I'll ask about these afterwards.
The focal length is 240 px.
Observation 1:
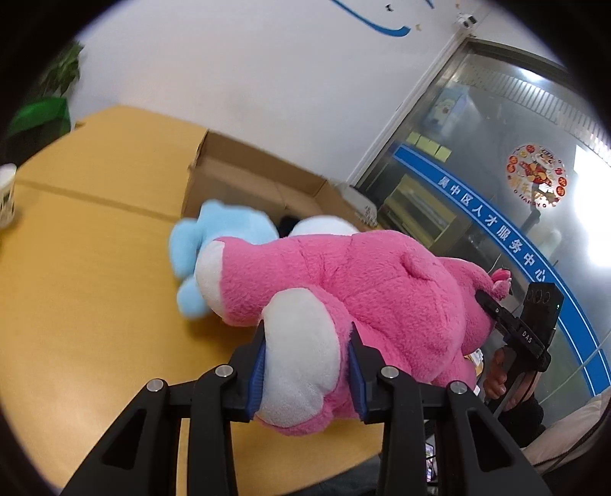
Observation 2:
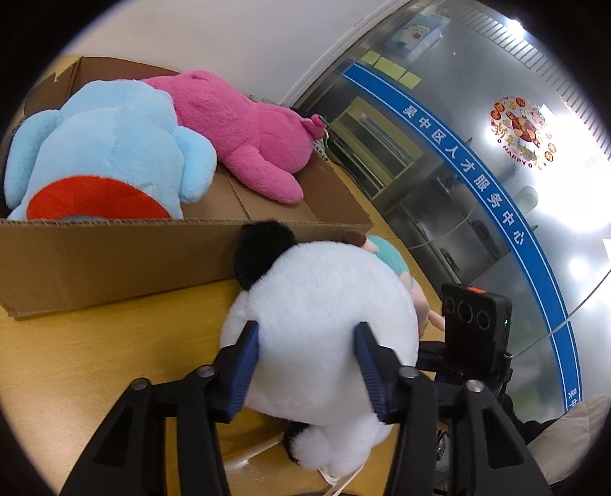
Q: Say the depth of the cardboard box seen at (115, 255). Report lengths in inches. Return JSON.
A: {"value_in": 3.4}
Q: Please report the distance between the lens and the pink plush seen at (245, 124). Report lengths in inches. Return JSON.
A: {"value_in": 10.2}
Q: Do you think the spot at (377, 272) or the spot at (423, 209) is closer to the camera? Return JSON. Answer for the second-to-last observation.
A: {"value": "spot at (377, 272)"}
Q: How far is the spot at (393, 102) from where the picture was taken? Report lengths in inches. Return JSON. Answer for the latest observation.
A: {"value_in": 29.5}
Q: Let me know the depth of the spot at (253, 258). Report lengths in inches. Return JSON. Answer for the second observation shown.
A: {"value_in": 5.8}
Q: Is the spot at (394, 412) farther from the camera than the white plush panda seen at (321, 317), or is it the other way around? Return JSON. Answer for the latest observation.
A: {"value": "white plush panda seen at (321, 317)"}
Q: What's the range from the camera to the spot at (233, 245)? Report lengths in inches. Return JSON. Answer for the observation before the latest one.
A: {"value_in": 6.4}
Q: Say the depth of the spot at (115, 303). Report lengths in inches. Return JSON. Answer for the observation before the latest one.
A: {"value_in": 8.4}
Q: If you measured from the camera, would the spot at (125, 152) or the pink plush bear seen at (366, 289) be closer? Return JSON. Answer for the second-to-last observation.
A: {"value": "pink plush bear seen at (366, 289)"}
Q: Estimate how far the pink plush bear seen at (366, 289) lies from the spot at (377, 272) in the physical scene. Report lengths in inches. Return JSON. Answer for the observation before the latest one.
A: {"value_in": 0.6}
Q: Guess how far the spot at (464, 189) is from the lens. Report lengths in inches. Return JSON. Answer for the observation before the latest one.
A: {"value_in": 33.3}
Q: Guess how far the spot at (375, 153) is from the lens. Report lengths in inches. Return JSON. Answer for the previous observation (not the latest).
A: {"value_in": 48.0}
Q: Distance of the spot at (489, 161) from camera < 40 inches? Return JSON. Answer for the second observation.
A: {"value": true}
